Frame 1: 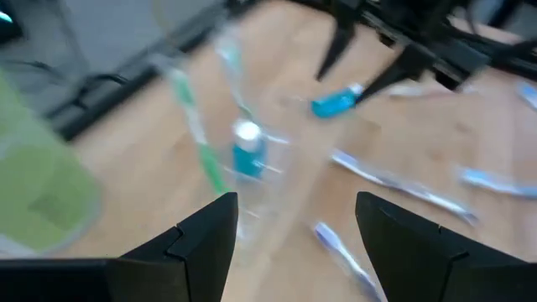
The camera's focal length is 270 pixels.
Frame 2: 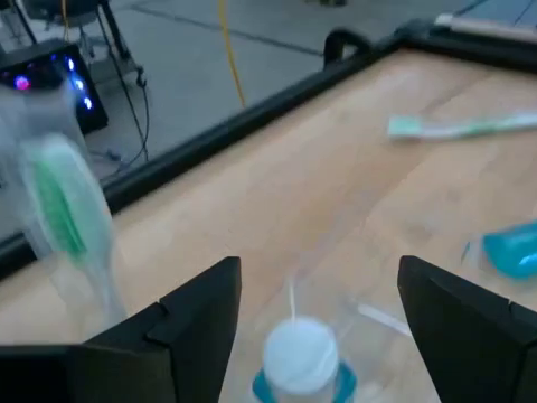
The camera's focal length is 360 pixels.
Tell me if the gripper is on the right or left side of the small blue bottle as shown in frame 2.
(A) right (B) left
B

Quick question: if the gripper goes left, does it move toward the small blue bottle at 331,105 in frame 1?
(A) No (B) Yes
A

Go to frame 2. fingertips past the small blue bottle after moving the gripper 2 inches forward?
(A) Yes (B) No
B

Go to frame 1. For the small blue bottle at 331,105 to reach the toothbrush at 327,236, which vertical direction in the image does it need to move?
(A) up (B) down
B

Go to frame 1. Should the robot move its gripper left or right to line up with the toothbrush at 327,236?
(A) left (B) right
B

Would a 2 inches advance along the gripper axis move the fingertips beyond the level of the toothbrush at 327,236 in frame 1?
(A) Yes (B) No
B

